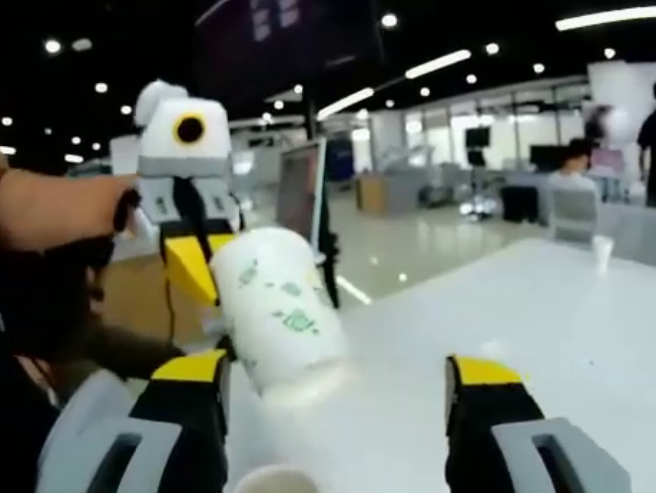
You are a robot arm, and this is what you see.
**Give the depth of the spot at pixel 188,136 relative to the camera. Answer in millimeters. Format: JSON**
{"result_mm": 214}

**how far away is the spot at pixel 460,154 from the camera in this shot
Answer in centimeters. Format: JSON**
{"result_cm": 503.3}

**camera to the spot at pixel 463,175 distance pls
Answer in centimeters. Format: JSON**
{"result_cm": 504.4}

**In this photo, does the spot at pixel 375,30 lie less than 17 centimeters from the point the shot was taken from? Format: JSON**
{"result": false}

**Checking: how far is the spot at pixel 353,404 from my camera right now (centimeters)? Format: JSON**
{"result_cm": 41.2}

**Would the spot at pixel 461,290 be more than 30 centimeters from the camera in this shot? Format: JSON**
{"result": true}

